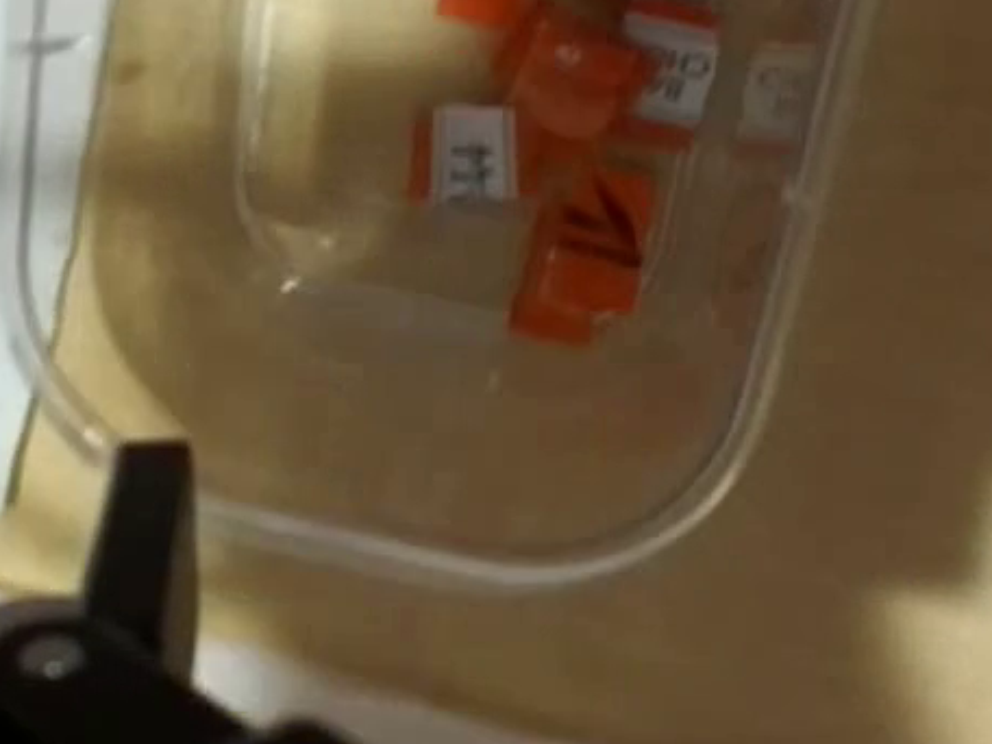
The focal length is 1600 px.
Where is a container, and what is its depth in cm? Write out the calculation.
Pixel: (255, 310)
Opposite edges: (20, 17), (850, 88)
Size in the image = √((850 - 20)² + (88 - 17)²) = 833 px
Physical size ≈ 17.0 cm
Depth = focal length × physical size / size in the image = 1600 × 17.0 / 833 = 32.7 cm
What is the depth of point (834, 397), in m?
0.33
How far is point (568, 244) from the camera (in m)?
0.33
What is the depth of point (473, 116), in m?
0.32
